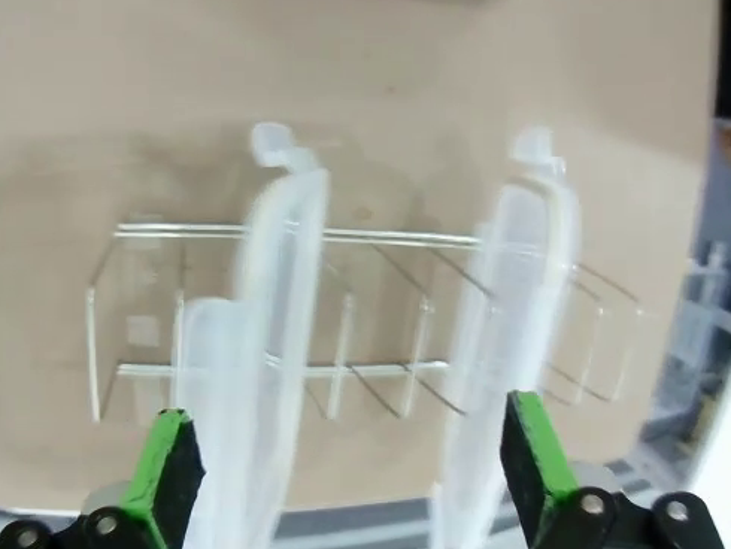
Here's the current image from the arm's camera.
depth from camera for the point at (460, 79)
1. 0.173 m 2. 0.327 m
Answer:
2. 0.327 m
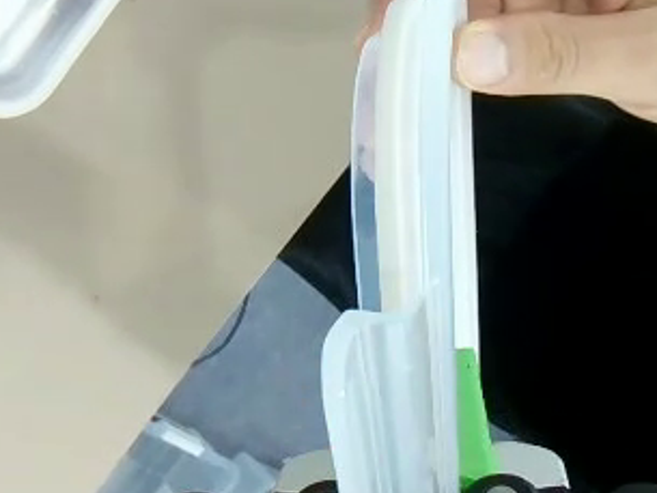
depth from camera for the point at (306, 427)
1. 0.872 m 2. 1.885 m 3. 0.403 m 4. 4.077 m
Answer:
2. 1.885 m
